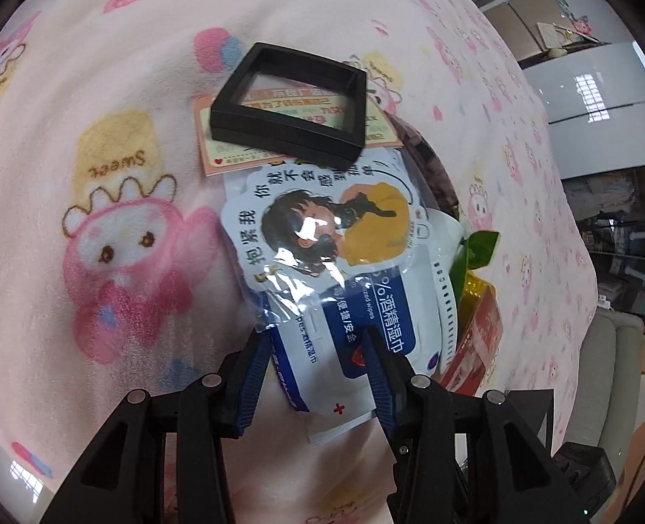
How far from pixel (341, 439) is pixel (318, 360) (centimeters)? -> 7.4 cm
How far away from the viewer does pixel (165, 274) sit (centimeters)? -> 9.1 cm
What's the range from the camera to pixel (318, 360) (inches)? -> 4.4 in
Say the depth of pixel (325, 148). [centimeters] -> 10.4 cm
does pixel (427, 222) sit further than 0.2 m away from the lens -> no
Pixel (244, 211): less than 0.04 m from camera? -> no
